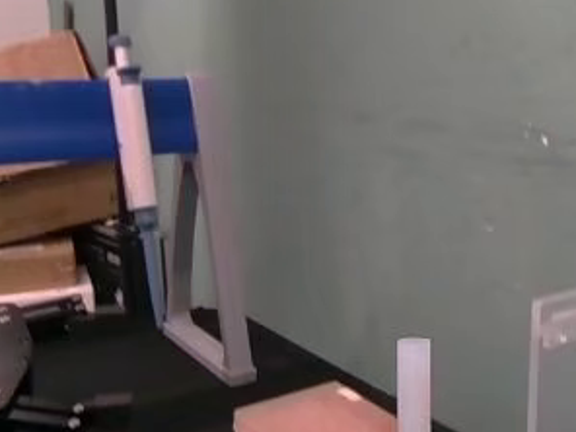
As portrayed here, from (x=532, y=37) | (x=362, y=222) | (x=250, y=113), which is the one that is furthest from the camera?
(x=250, y=113)

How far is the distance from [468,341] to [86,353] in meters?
0.466

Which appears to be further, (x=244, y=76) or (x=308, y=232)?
(x=244, y=76)

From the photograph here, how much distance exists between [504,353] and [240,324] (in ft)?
1.216

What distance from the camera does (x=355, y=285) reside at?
3.864 ft

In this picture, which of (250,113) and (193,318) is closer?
(193,318)

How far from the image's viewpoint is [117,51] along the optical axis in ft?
2.111

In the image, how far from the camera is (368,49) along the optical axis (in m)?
1.065

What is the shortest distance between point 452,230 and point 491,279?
0.085 meters

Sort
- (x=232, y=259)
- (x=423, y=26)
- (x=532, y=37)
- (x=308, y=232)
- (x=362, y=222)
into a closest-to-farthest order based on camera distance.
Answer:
(x=232, y=259) < (x=532, y=37) < (x=423, y=26) < (x=362, y=222) < (x=308, y=232)

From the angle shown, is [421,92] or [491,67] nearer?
[491,67]

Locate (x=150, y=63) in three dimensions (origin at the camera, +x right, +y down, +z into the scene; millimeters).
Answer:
(-315, -356, 1811)

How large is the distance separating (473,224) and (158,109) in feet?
1.412

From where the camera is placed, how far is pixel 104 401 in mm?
407

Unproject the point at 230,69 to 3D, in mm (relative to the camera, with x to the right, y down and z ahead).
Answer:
(-105, -277, 1454)

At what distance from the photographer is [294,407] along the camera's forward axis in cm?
52.2

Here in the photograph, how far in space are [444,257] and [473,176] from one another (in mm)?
126

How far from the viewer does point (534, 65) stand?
2.640ft

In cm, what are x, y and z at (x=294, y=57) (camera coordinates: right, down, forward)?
(1.3, -25.8, 124.6)

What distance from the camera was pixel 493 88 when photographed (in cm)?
86.3

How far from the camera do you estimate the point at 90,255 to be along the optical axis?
1922 mm

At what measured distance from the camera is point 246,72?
140.0 cm

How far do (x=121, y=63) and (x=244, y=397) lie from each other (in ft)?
0.981
